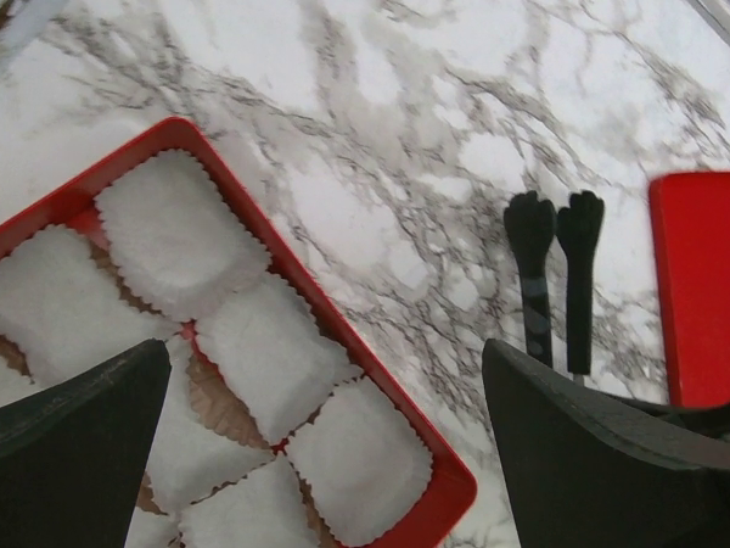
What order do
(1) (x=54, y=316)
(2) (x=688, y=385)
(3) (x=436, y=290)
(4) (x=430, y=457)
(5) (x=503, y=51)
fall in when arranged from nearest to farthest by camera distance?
(1) (x=54, y=316) → (4) (x=430, y=457) → (3) (x=436, y=290) → (5) (x=503, y=51) → (2) (x=688, y=385)

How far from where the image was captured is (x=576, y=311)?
1.174 ft

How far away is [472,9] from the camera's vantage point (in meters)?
0.38

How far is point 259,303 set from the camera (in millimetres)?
294

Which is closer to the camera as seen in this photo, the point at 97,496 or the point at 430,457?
the point at 97,496

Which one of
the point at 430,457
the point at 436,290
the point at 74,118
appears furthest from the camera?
the point at 436,290

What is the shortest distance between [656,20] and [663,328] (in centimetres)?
25.9

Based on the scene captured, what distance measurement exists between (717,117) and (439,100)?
0.906 ft

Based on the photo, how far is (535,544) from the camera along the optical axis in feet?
0.36

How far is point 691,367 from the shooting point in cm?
42.3

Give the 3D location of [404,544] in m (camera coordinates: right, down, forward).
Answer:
(0.021, 0.147, 0.283)

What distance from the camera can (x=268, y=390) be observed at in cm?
28.8

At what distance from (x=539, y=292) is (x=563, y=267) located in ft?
0.14

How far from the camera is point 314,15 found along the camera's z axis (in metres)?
0.34

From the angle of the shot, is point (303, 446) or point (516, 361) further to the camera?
point (303, 446)

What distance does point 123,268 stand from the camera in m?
0.26

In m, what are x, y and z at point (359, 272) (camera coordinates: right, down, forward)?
(-0.004, -0.001, 0.332)

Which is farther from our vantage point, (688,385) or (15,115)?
(688,385)

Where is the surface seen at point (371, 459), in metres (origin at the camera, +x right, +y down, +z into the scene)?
(0.004, 0.112, 0.315)

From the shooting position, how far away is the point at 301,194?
1.061ft

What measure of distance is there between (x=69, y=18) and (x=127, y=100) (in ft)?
0.17

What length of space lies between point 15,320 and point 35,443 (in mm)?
201

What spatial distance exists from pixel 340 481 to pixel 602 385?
0.21 metres
